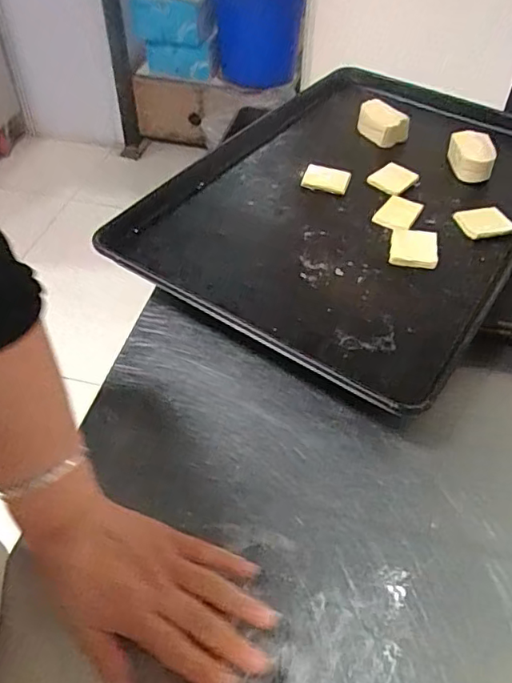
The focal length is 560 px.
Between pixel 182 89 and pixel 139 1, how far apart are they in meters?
0.393

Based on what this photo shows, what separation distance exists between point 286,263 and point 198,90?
1.983 m

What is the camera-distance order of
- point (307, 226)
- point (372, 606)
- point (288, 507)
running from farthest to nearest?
point (307, 226) > point (288, 507) > point (372, 606)

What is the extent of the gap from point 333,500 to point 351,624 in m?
0.097

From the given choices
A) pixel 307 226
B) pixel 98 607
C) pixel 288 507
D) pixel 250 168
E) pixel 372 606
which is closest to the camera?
pixel 98 607

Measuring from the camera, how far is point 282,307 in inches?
23.20

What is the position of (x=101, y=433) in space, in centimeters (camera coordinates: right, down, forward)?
(-14.2, 8.4, 52.0)

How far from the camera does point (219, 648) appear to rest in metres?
0.377

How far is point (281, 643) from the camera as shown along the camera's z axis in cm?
41.6

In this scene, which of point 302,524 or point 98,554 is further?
point 302,524

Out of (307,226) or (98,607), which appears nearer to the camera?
(98,607)

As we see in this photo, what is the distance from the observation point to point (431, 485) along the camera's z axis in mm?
502

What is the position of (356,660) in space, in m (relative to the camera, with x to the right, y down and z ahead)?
(0.072, 0.230, 0.412)

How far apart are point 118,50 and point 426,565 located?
2539mm

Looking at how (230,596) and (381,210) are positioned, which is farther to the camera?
(381,210)

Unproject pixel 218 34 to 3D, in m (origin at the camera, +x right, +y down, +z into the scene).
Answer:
(-0.148, -1.219, 2.190)

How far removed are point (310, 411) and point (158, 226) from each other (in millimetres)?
293

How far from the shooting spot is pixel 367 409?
549 mm

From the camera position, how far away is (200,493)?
490 mm

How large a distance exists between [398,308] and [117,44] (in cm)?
230.8

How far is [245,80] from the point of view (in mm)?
2240

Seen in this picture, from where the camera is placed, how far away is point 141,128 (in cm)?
250.1

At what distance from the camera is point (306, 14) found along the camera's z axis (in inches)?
71.86
